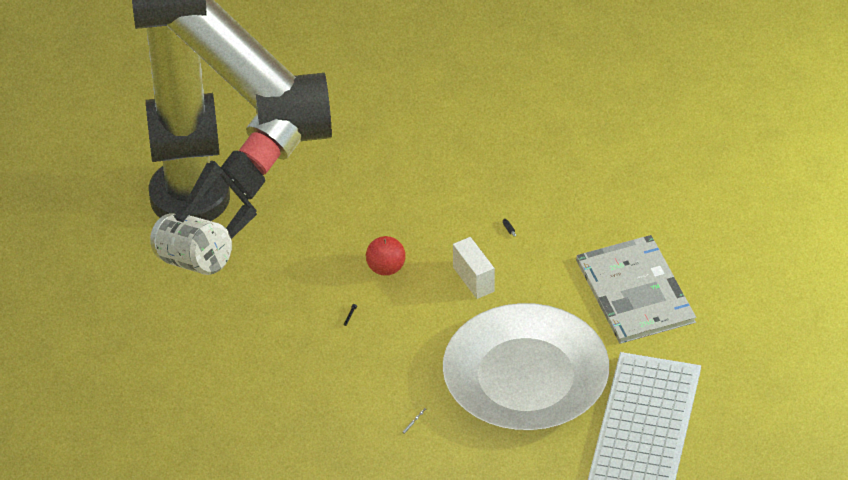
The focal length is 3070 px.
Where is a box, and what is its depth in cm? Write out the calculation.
Pixel: (473, 267)
Opposite edges: (455, 243), (491, 291)
Size in pixels = sqrt((491 - 455)^2 + (291 - 243)^2) = 60 px
Actual size: about 9.9 cm
Distance from the camera = focal length * actual size / size in pixels = 3070 * 9.9 / 60 = 506.6 cm
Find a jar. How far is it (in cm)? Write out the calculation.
Pixel: (191, 243)
Opposite edges: (152, 232), (229, 254)
Size in pixels = sqrt((229 - 152)^2 + (254 - 232)^2) = 80 px
Actual size: about 12.5 cm
Distance from the camera = focal length * actual size / size in pixels = 3070 * 12.5 / 80 = 479.7 cm
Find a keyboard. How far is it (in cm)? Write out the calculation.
Pixel: (645, 419)
Opposite edges: (605, 413), (685, 431)
Size in pixels = sqrt((685 - 605)^2 + (431 - 413)^2) = 82 px
Actual size: about 12.7 cm
Distance from the camera = focal length * actual size / size in pixels = 3070 * 12.7 / 82 = 475.5 cm
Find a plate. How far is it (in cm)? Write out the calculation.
Pixel: (526, 366)
Opposite edges: (443, 366), (608, 366)
Size in pixels = 608 - 443 = 165 px
Actual size: about 26.0 cm
Distance from the camera = focal length * actual size / size in pixels = 3070 * 26.0 / 165 = 483.8 cm
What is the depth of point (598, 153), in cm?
519.1
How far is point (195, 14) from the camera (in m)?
4.663
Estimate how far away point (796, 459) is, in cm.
473.3
